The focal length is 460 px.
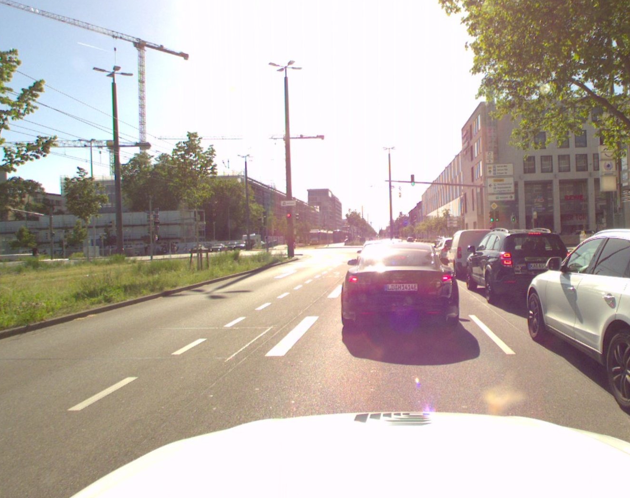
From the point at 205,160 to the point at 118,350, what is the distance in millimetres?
14535

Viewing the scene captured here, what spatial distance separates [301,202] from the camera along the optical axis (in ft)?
115

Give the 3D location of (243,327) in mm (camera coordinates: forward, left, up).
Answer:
(8245, 1141, -1316)

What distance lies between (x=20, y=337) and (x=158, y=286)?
20.3 feet

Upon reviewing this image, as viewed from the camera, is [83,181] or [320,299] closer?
[320,299]

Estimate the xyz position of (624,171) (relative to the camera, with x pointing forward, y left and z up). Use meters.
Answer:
(27.50, -20.30, 4.98)

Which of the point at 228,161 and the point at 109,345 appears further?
the point at 228,161

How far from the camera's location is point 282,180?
34.8 metres

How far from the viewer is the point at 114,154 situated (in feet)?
122

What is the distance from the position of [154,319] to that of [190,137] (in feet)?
41.8

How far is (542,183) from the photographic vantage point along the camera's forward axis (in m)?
66.7

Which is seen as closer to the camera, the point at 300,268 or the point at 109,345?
the point at 109,345

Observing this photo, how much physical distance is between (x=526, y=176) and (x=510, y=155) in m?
3.93

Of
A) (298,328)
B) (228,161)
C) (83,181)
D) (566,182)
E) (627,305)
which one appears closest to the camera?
(627,305)

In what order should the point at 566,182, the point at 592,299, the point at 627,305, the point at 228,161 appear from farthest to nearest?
the point at 566,182 → the point at 228,161 → the point at 592,299 → the point at 627,305

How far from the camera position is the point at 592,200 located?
62180mm

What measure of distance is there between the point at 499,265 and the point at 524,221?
61.4 m

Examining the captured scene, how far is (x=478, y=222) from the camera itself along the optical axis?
71.5 meters

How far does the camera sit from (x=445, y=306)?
6953mm

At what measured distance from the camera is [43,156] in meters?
11.2

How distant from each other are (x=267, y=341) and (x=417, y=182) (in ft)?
95.4

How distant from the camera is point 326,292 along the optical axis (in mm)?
13182

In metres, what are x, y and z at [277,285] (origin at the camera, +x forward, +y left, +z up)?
(15.38, 1.07, -1.17)
